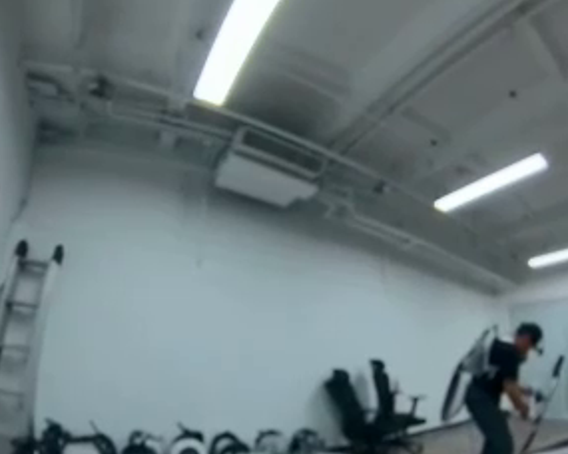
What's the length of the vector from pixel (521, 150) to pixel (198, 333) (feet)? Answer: ~14.2 ft.
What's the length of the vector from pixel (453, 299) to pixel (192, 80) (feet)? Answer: ~16.9 ft.
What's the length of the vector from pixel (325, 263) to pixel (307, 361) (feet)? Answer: ~4.1 ft.
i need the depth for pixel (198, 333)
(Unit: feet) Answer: ~8.7 ft.
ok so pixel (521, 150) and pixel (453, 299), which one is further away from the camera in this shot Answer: Pixel (453, 299).
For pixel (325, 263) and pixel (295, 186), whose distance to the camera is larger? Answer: Pixel (325, 263).
